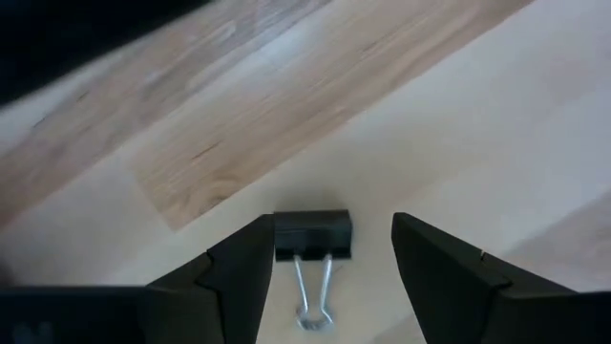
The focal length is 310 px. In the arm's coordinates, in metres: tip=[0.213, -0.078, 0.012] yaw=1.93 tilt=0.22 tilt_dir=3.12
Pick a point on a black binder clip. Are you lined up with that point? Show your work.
Black binder clip: at (312, 232)
Where the gripper would land: (331, 219)
Gap right in the picture ≈ -0.007 m
Gap up in the picture ≈ -0.006 m
Picture right, in the arm's axes = (cos(yaw), sin(yaw)) = (cos(1.93), sin(1.93)) = (-0.352, 0.936)
Picture up, in the arm's axes = (-sin(yaw), cos(yaw)) = (-0.936, -0.352)
Move = gap right · picture right + gap up · picture up = -0.007 · (-0.352, 0.936) + (-0.006) · (-0.936, -0.352) = (0.008, -0.004) m
Target = tip + move = (0.213, -0.078) + (0.008, -0.004) = (0.221, -0.082) m
Length of the move = √(0.008² + (-0.004)²) = 0.009 m
Lined up (within 0.02 m)? 0.009 < 0.02, so yes
